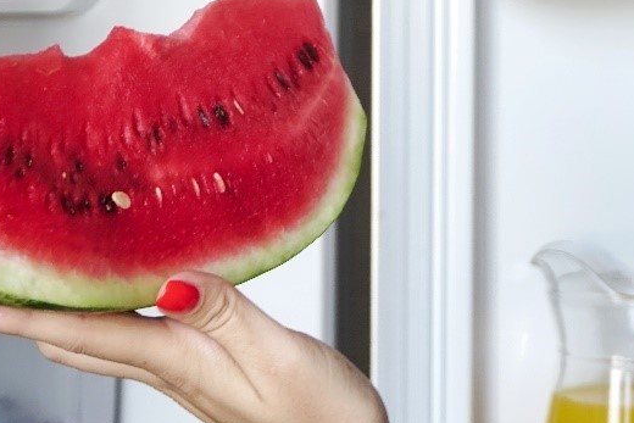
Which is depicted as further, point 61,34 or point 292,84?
point 61,34

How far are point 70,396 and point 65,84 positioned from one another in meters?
0.64

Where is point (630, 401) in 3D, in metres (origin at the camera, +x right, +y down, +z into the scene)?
(0.26, 0.16, 1.37)

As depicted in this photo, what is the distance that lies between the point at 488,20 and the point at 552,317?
27 cm

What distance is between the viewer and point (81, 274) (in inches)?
33.2

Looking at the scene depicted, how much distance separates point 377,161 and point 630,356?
27cm

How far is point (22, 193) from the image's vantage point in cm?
84

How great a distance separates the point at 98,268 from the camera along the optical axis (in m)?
0.85

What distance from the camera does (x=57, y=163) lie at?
2.88ft

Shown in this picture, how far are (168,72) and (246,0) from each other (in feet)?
0.24

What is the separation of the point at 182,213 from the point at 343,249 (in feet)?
1.90

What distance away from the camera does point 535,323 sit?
1457 mm

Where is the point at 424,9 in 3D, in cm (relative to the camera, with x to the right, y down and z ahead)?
(9, -18, 138)

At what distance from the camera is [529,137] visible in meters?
1.44

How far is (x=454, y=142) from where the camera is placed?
1370 millimetres

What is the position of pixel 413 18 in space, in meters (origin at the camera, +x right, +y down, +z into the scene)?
(0.08, -0.17, 1.39)

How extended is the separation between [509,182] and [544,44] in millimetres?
127

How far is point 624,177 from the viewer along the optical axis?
1.46 meters

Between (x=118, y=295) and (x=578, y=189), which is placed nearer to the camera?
(x=118, y=295)

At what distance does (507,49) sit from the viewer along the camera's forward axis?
143cm
